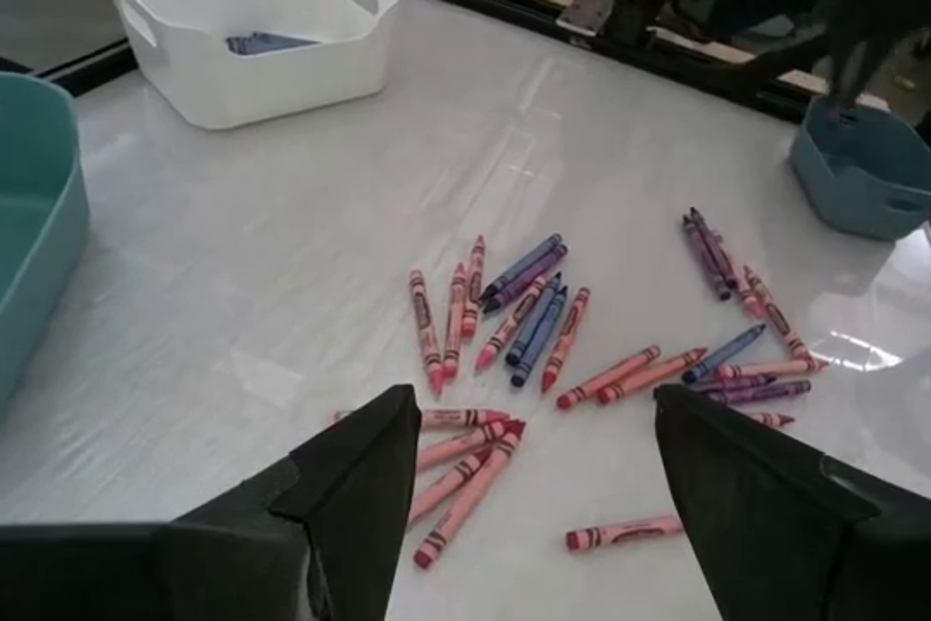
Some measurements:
In the wrist view, the vertical jog that puts the tool tip in line with the white bin at x=230, y=88 is 74 millimetres up.
In the wrist view, the vertical jog that puts the tool tip in line with the teal bin at x=4, y=157 is 31 millimetres up.
The separation between the fingertips and the blue crayon at x=747, y=337 measures 345 millimetres.
The lateral offset of the teal bin at x=4, y=157 from the gripper fingertips is 307 millimetres left.
For the fingertips to be even with the blue-purple crayon at x=547, y=325, the arm must advance 248 millimetres.
